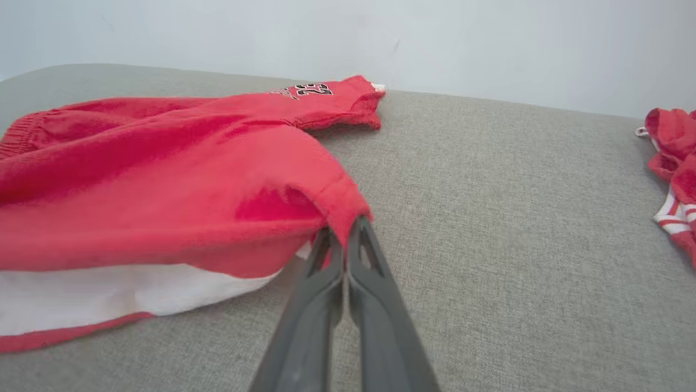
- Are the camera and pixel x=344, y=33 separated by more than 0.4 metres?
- Yes
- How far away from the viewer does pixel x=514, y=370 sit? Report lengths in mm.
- That's 140 millimetres.
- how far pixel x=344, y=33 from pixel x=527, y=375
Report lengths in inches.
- 21.0 inches
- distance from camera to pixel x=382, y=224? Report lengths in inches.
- Its depth is about 8.1 inches.
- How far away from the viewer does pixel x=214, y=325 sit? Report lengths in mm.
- 164 millimetres, roughly.
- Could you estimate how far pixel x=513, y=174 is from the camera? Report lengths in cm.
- Roughly 24.6 centimetres from the viewpoint.
